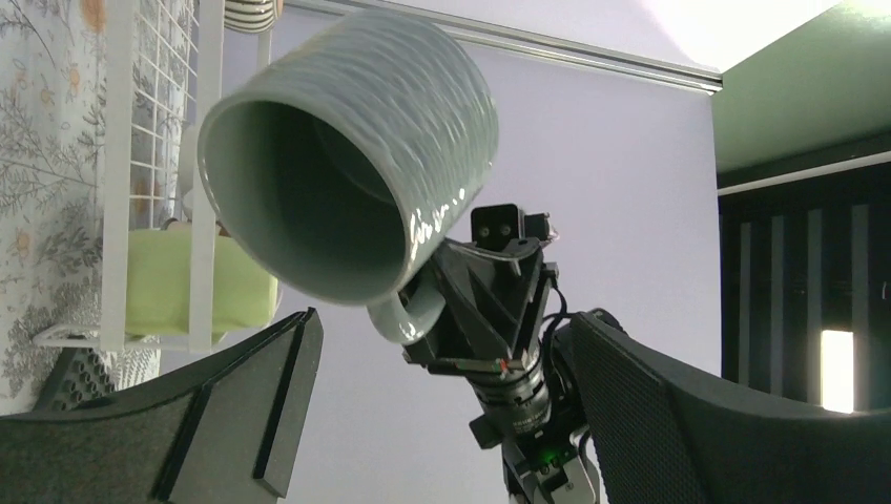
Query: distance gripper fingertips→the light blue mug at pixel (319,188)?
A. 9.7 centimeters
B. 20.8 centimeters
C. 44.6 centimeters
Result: A
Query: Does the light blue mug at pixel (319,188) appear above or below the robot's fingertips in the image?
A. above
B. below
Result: A
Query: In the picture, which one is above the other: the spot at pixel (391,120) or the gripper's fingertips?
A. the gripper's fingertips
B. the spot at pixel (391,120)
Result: B
